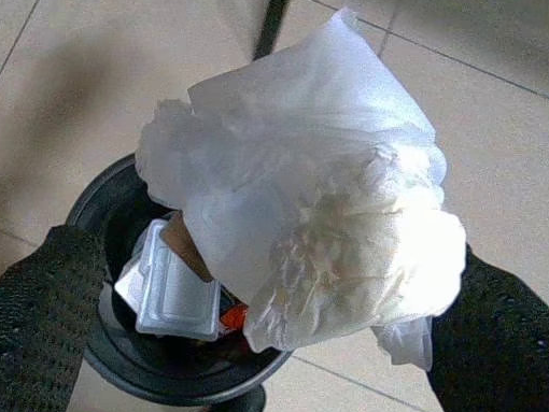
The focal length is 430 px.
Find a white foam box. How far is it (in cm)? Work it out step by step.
Position in the image: (178, 300)
Opposite edges: (133, 252), (205, 341)
Size in the image = sqrt((205 - 133)**2 + (341 - 252)**2) = 114 px
Actual size ~ 15.0 cm
Depth = focal length * actual size / size in the image = 430 * 15.0 / 114 = 56.6 cm
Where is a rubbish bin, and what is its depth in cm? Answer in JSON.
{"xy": [96, 353], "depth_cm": 40.2}
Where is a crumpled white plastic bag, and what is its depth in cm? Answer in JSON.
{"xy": [307, 229], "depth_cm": 7.2}
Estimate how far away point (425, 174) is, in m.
0.071
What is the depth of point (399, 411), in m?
0.608
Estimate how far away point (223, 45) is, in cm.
68.6
